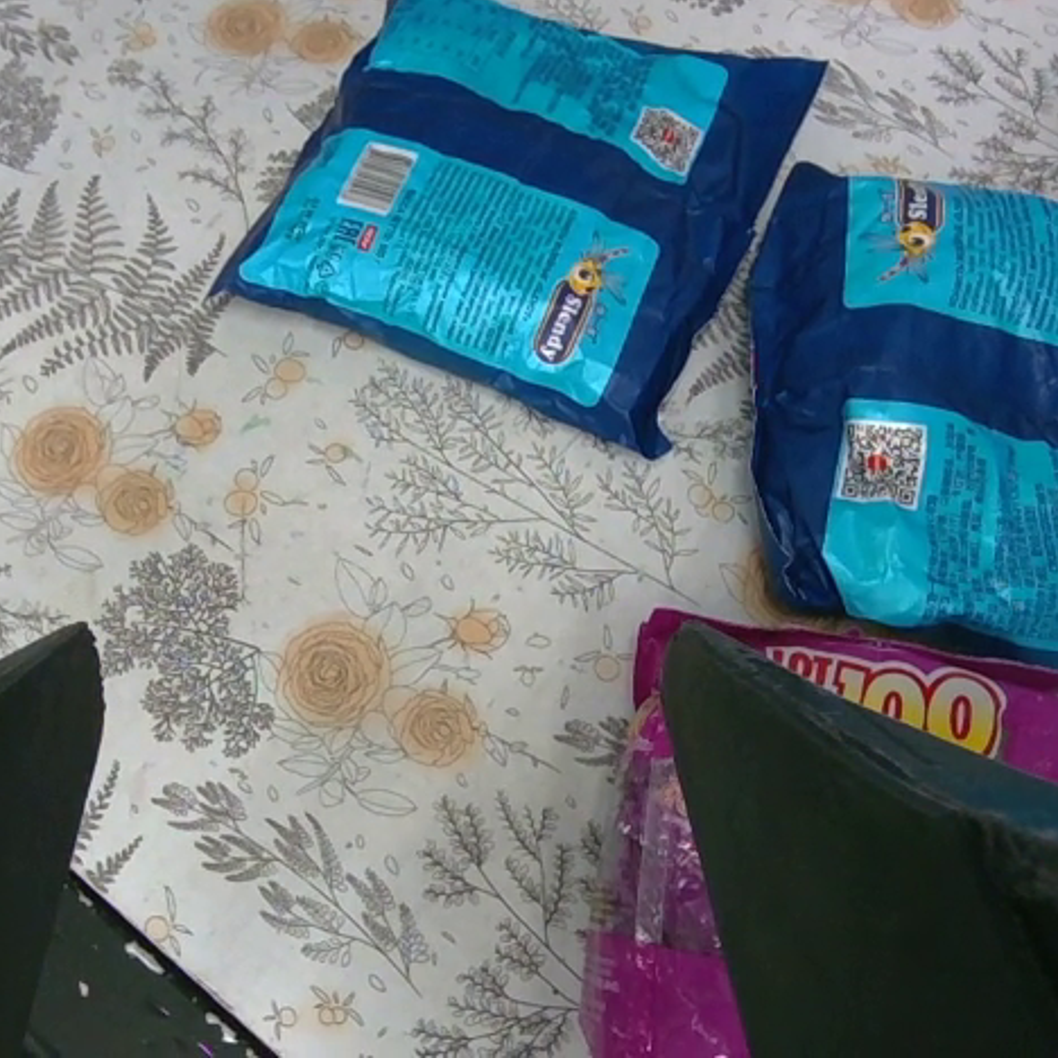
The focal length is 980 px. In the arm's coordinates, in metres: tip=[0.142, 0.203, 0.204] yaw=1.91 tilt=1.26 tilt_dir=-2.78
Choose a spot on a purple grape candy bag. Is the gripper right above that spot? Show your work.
Purple grape candy bag: pixel (984, 701)
Spot straight below the gripper: (434, 801)
Gap right in the image ≈ 0.159 m
Gap up in the image ≈ 0.018 m
Image right, in the arm's axes = (cos(yaw), sin(yaw)) = (cos(1.91), sin(1.91)) = (-0.333, 0.943)
Image up, in the arm's axes = (-sin(yaw), cos(yaw)) = (-0.943, -0.333)
Move = gap right · image right + gap up · image up = 0.159 · (-0.333, 0.943) + 0.018 · (-0.943, -0.333) = (-0.070, 0.144) m
New position = tip + move = (0.142, 0.203) + (-0.070, 0.144) = (0.072, 0.347) m
Distance to move = √((-0.070)² + 0.144²) = 0.160 m
Lined up (within 0.02 m)? 0.160 ≥ 0.02, so no
